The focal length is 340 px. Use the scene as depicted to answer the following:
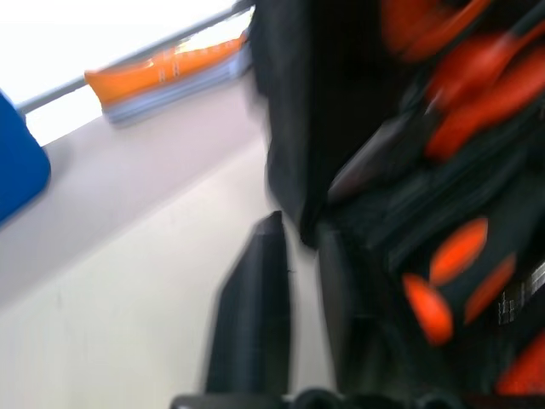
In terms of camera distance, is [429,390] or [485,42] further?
[485,42]

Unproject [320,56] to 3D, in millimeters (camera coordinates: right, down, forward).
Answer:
(12, -37, 81)

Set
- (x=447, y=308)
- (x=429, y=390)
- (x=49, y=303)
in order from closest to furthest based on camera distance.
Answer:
(x=429, y=390), (x=447, y=308), (x=49, y=303)

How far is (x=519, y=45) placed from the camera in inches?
4.82

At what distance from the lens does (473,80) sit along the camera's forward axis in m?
0.12

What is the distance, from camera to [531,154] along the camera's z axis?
0.451 feet

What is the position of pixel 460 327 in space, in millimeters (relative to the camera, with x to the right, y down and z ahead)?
(62, 39, 109)

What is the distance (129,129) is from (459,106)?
0.44 metres

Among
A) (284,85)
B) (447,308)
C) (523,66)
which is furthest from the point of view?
(523,66)

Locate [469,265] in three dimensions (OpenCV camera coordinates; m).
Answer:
(0.069, 0.020, 0.116)

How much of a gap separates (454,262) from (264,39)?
9.6 cm

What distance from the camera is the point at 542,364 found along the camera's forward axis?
4.19 inches

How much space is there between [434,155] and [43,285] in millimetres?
270

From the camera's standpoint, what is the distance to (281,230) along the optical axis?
3.55 inches

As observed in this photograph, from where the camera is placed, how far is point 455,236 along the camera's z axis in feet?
0.40

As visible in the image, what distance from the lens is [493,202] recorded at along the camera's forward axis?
12.9cm

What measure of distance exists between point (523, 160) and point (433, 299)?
0.07 m

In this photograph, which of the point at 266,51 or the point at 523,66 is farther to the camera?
the point at 523,66

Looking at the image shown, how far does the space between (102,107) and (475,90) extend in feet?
1.52

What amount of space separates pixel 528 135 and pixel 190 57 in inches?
16.44

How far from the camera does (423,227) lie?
0.12 m

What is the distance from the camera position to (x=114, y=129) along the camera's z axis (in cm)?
49.6

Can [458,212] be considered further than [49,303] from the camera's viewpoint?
No
